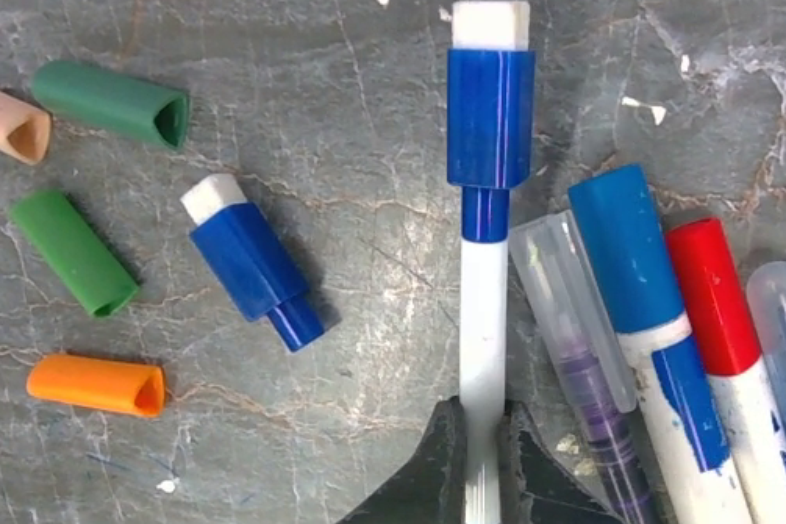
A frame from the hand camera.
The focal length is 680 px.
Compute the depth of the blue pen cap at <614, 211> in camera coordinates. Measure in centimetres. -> Approx. 12.7 centimetres.
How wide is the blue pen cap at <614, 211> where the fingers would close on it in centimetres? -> Approx. 1.5 centimetres.
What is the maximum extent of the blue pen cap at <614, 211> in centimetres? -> Approx. 3.1 centimetres.
